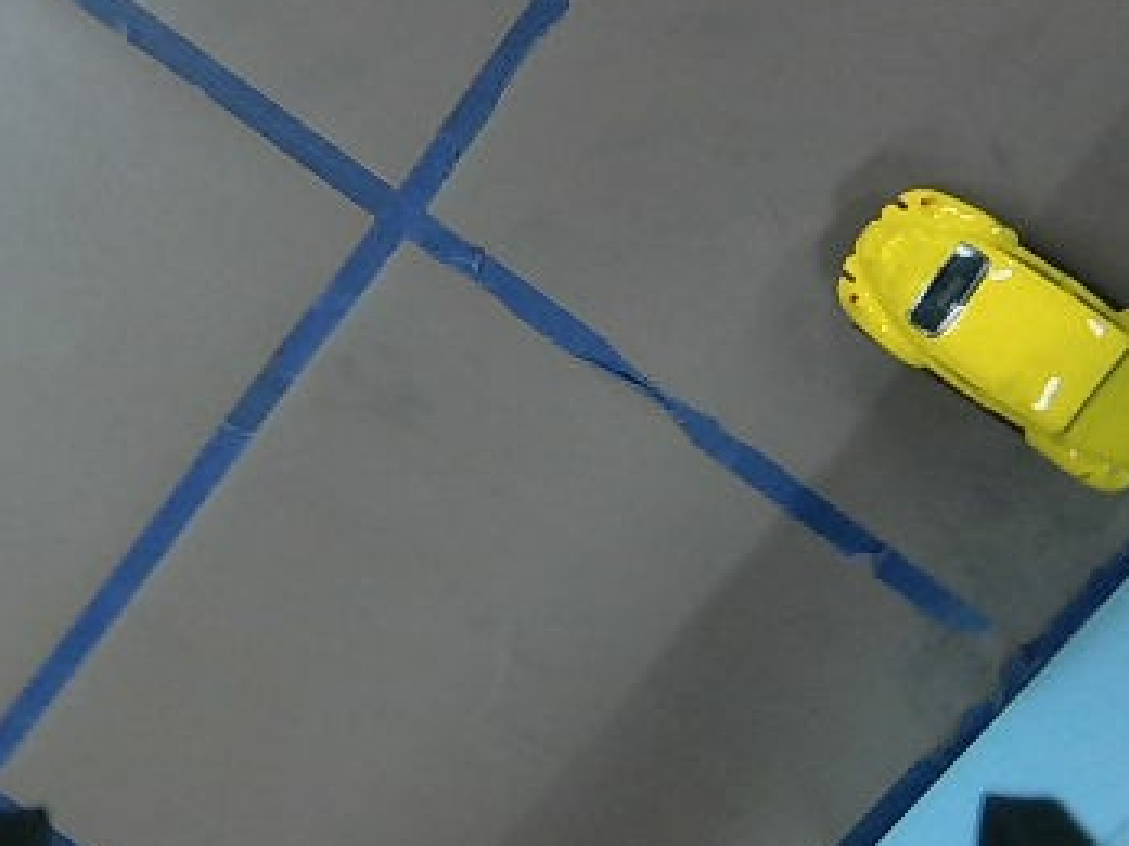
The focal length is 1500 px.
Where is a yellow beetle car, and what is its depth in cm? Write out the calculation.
Pixel: (941, 284)
Edges: (977, 399), (1061, 272)
Size in pixels = √((1061 - 977)² + (399 - 272)²) = 152 px
Actual size ≈ 4.1 cm
Distance = focal length · actual size / size in pixels = 1500 · 4.1 / 152 = 40.5 cm
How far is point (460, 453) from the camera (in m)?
0.461
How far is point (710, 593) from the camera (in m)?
0.466
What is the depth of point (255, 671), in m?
0.481
